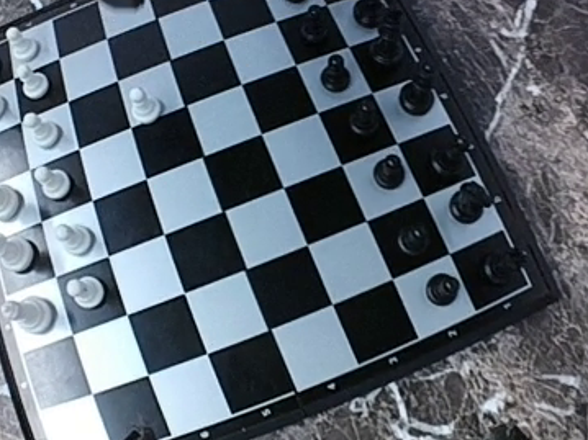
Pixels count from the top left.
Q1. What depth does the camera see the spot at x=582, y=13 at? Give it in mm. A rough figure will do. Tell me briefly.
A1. About 323 millimetres.

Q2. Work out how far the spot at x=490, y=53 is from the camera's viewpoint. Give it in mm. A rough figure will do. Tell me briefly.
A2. Somewhere near 316 millimetres.

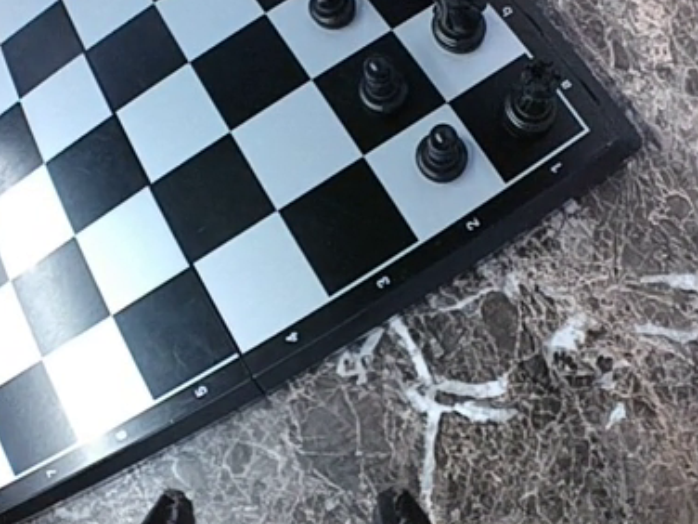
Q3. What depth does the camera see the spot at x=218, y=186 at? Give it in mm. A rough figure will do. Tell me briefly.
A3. About 199 millimetres.

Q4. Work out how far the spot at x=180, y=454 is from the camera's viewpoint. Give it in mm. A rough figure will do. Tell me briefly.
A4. Somewhere near 205 millimetres.

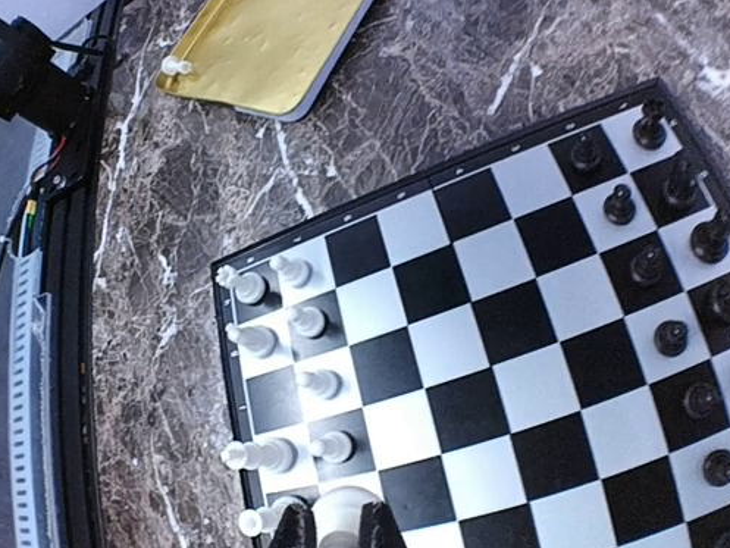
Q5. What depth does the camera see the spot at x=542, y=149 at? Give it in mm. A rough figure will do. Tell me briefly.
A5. About 240 millimetres.

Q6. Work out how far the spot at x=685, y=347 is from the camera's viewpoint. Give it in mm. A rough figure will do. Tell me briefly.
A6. Somewhere near 184 millimetres.

